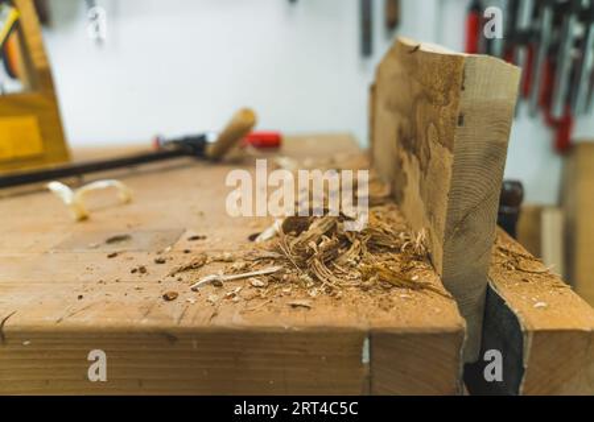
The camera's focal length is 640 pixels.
Need depth of the rough wood plank at [446, 158] from the camera. (in millimetres) Roughly is fine. Just the number. 395
Is the curled wood shaving at [83, 191] farther from the camera than the wood shaving at [234, 277], or is it the other way around? curled wood shaving
